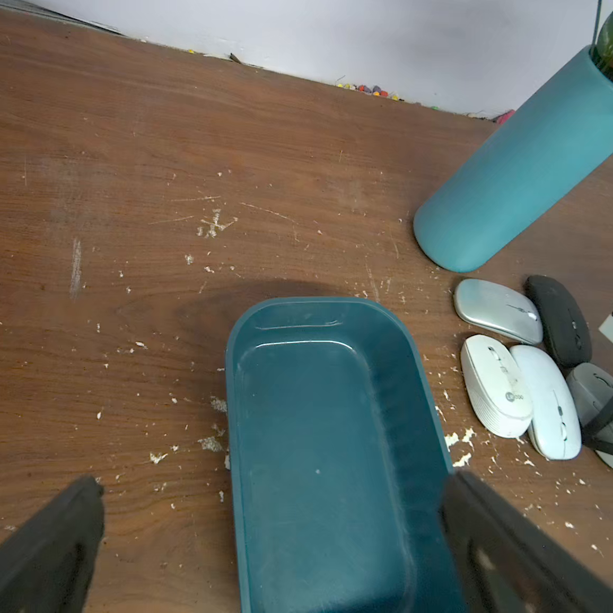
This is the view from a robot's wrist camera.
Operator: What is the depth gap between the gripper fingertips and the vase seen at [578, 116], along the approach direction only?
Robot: 24.1 cm
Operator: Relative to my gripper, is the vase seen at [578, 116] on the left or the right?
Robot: right
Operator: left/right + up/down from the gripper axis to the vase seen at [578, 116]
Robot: 24.2 cm to the right and 7.6 cm up
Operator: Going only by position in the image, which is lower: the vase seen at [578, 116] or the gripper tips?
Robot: the gripper tips
